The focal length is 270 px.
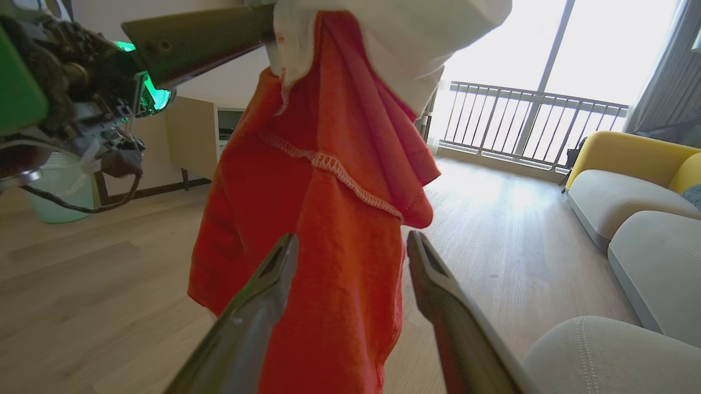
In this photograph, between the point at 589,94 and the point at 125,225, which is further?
the point at 589,94

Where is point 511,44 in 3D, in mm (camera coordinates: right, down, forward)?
(1814, -1723, 3031)

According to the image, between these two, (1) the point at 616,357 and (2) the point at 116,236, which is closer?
(1) the point at 616,357

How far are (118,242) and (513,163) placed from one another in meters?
3.600

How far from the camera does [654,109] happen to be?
242.5cm

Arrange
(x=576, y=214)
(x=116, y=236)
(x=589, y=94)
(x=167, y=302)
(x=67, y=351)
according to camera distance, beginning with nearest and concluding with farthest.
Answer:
(x=67, y=351) → (x=167, y=302) → (x=116, y=236) → (x=576, y=214) → (x=589, y=94)

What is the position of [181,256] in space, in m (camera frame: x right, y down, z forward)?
(-0.611, 0.215, 0.979)

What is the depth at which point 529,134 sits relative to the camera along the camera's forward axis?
316.5 cm

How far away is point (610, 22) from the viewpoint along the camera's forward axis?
2.544m

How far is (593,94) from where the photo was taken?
2763 millimetres

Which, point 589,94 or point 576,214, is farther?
point 589,94

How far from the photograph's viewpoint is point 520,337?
0.840m

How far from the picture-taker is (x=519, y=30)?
2958mm

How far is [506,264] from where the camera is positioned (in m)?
1.238

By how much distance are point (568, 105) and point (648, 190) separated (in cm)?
181.9

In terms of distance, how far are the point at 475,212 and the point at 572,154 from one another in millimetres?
1706

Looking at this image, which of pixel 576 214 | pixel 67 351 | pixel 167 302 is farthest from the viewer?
pixel 576 214

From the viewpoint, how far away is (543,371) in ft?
1.356

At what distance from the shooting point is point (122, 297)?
0.769m

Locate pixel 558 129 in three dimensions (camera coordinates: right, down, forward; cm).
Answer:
(233.0, -75.1, 300.9)

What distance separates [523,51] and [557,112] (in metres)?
0.774

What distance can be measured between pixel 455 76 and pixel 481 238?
2.678 meters

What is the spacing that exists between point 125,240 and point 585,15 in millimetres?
4127
